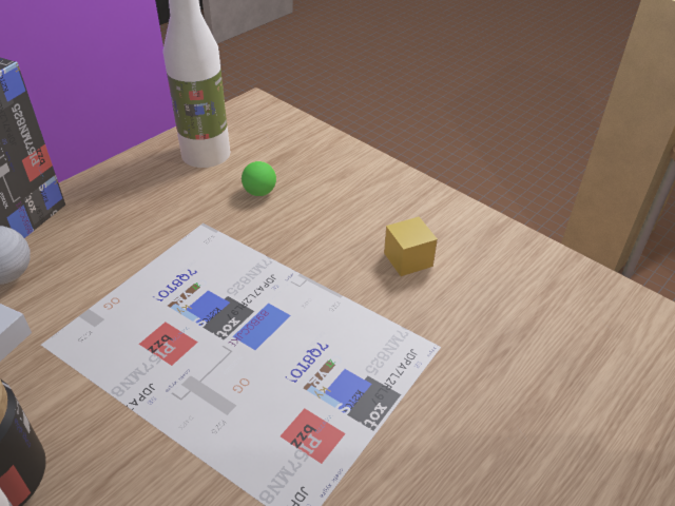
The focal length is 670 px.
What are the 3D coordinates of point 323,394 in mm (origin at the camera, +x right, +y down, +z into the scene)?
(-12, 122, 571)

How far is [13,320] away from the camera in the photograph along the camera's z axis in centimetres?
59.1

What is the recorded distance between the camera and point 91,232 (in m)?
0.72

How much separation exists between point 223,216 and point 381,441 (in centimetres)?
32.4

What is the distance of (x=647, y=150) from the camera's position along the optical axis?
66.26 inches

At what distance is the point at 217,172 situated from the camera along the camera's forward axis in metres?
0.80

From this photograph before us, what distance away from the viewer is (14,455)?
465mm

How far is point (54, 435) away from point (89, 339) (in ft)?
0.33

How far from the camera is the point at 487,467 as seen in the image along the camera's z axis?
1.715 ft

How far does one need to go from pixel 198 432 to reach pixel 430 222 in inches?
13.51

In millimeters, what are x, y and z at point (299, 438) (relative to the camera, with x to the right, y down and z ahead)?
(-31, 150, 540)

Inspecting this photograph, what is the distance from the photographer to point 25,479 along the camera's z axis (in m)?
0.48

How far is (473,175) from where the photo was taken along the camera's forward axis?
2363 millimetres

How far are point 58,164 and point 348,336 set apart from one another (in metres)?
0.66

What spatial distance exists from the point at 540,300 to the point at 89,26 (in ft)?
2.46

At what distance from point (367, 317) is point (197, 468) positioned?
0.21 meters

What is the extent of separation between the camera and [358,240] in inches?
28.18

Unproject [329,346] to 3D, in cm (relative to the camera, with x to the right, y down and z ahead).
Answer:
(-0.7, 8.6, 61.0)
